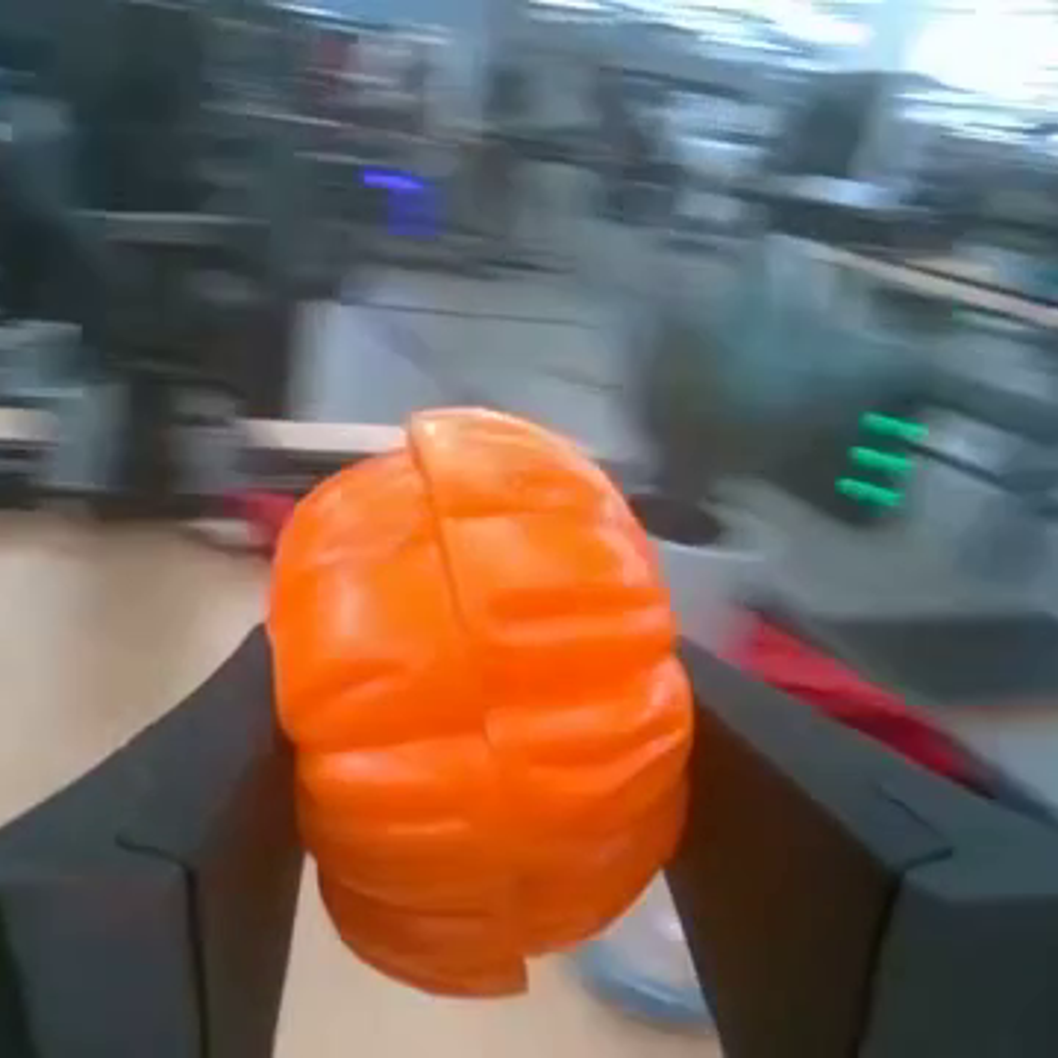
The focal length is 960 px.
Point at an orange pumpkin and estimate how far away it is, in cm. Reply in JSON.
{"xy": [483, 686], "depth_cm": 7.8}
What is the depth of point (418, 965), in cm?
8.6
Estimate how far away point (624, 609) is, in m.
0.08
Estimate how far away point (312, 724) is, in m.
0.08
